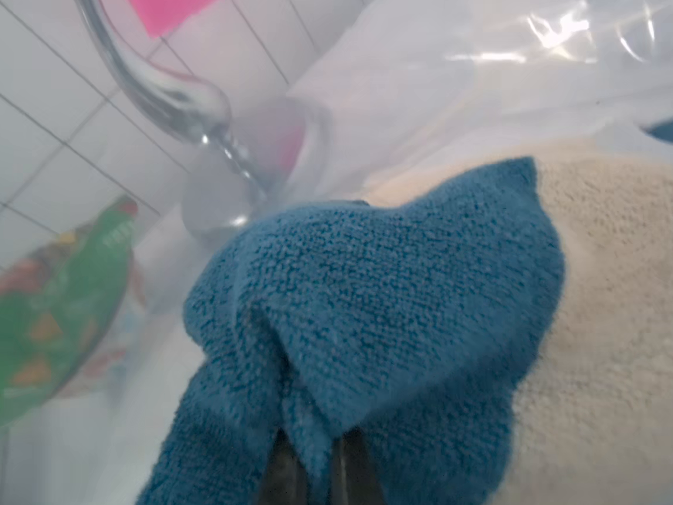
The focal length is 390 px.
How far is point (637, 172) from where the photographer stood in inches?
4.51

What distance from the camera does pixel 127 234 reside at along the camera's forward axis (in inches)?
10.60

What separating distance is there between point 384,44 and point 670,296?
1.119ft

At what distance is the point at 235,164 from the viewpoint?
1.081 ft

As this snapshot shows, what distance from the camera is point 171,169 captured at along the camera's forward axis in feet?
1.453

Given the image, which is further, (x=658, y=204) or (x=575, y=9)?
(x=575, y=9)

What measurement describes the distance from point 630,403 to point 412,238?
6.5cm

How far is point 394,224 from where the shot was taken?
0.303 ft

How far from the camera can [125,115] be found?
39.3cm

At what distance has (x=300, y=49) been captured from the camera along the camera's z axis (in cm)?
45.1

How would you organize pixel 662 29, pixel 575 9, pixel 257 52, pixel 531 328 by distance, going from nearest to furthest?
1. pixel 531 328
2. pixel 662 29
3. pixel 575 9
4. pixel 257 52

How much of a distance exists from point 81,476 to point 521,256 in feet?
1.034

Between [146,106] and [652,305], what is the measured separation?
296mm

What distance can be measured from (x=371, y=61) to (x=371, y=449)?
1.161ft

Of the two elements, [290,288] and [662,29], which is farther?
[662,29]

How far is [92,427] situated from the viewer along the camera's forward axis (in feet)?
0.969

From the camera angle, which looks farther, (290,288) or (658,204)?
(658,204)

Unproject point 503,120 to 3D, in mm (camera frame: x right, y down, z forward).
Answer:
(109, -82, 256)

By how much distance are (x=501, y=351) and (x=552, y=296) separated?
0.067 ft

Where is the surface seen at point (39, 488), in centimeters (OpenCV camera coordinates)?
(-21.4, 15.7, 29.0)

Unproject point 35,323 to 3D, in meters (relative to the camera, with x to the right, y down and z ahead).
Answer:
(-0.160, 0.034, 0.207)

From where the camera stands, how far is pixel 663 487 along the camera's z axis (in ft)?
0.326

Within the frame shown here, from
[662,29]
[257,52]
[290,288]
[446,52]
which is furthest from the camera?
[257,52]
